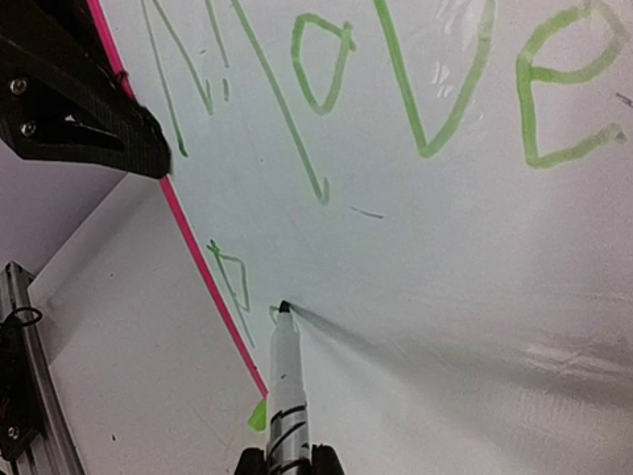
Input: What distance separates the spot at <336, 301> from the camera?
1. 25.8 cm
2. 11.8 cm
3. 56.3 cm
Output: 2.
Input: What distance is the spot at <238, 441> from the camera at?
1. 62.3 cm
2. 29.2 cm
3. 13.7 cm
4. 132.7 cm
Output: 2.
Input: am i right that the spot at <228, 161> is further from camera than the spot at <402, 86>
1. Yes
2. No
Output: 1.
Input: Can you measure the spot at <336, 301> to the spot at <271, 62>?
1. 2.1 cm
2. 4.4 cm
3. 3.0 cm
4. 6.3 cm
Output: 4.
Input: What's the distance to the spot at <422, 294> from the camera position?
1. 9.4 cm
2. 18.4 cm
Output: 1.
Input: is the camera less than 17 cm away from the spot at <396, 99>
1. No
2. Yes
Output: 2.
Input: Where along the depth axis is the spot at <271, 62>, counting from the camera?
1. 4.4 cm
2. 16.1 cm
3. 2.3 cm
4. 8.4 cm
Output: 4.
